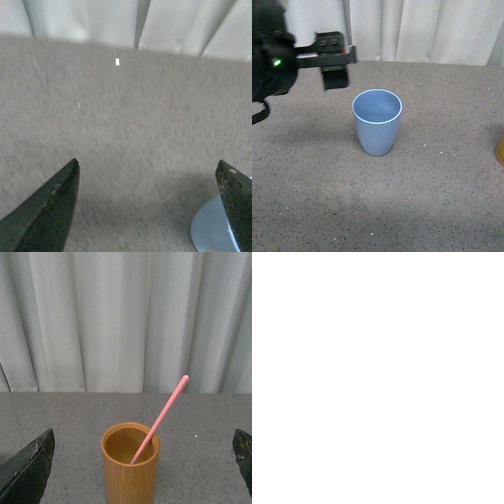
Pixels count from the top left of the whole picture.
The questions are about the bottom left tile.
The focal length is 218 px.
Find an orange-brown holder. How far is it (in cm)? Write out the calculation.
Location: (130, 473)
Endpoints: (103, 468), (156, 468)
Apparent size = 156 - 103 = 53 px
True size: about 7.0 cm
Distance from the camera = focal length * true size / apparent size = 218 * 7.0 / 53 = 28.8 cm
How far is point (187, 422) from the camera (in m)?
0.522
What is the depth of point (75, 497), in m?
0.360
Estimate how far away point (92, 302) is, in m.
0.529
